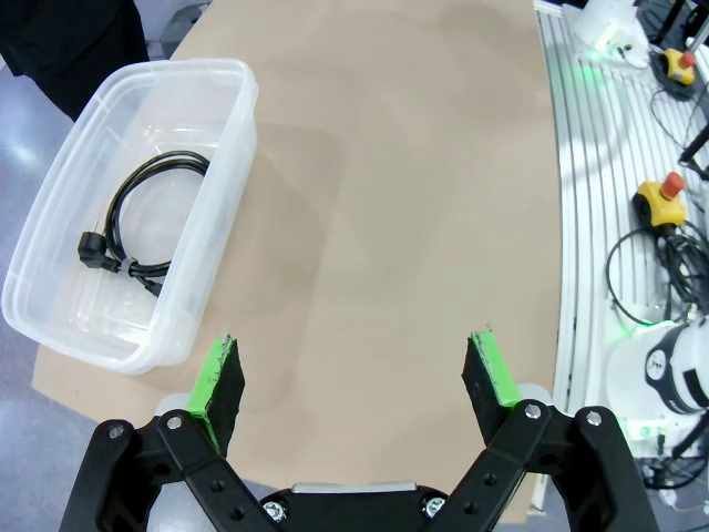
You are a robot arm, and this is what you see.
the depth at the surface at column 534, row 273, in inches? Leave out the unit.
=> 16.3
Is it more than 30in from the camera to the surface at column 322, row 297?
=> No
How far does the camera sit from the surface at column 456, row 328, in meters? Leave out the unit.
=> 0.396
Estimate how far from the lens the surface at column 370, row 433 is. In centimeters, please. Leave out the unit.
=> 36.4
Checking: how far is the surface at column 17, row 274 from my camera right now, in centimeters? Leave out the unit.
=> 30.9
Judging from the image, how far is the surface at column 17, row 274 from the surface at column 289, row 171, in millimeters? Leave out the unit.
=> 334
